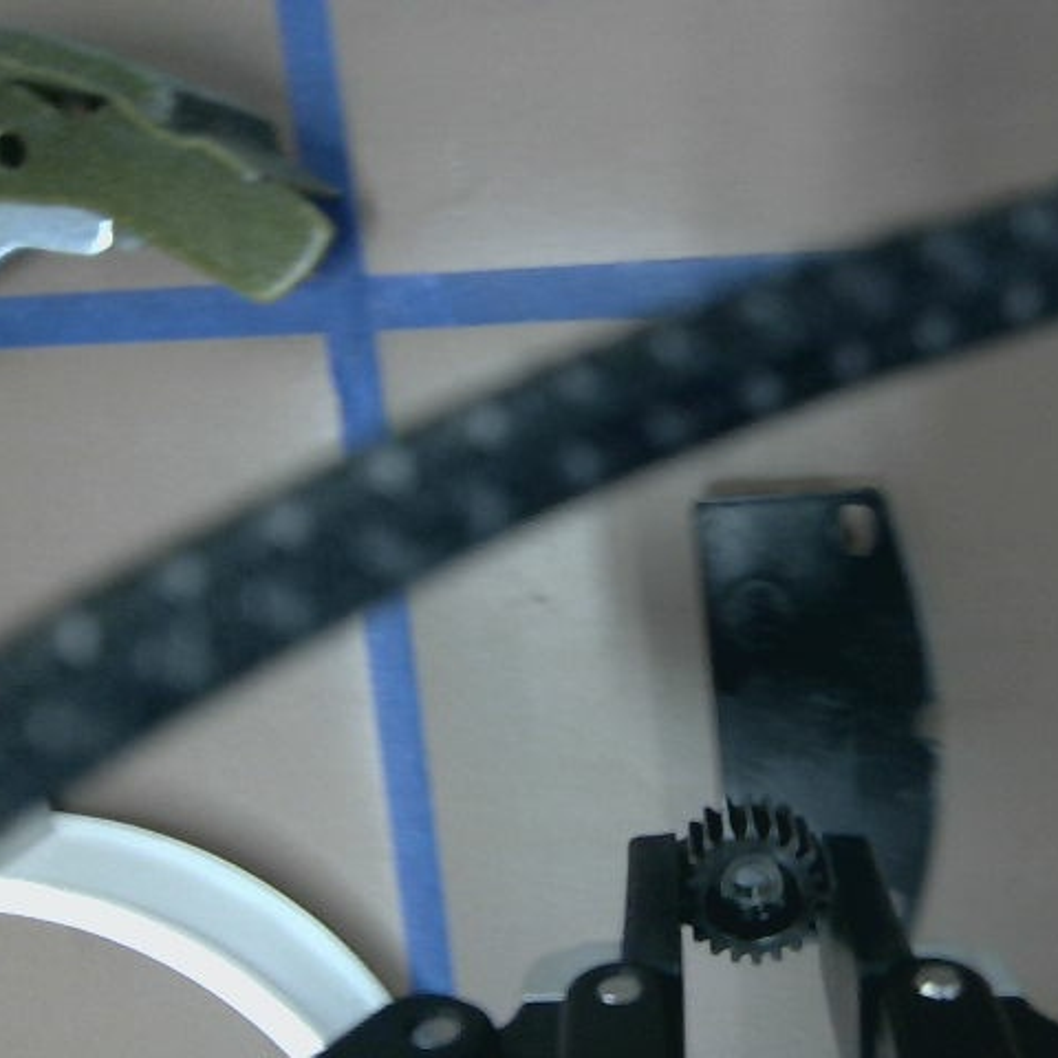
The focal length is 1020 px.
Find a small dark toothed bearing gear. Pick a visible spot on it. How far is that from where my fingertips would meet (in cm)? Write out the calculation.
Where the fingertips would meet: at (748, 899), depth ≈ 16.0 cm
Small dark toothed bearing gear: at (759, 876), depth ≈ 14.4 cm
Ahead = object depth - fingertip depth = 14.4 - 16.0 = -1.6 cm
Right of the fingertips ≈ 0.0 cm
Down from the fingertips ≈ -0.9 cm
Distance = sqrt(ahead^2 + right^2 + down^2) = sqrt((-1.6)^2 + 0.0^2 + (-0.9)^2) = 1.8 cm
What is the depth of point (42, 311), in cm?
20.0
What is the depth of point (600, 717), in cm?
20.6
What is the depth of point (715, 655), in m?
0.189
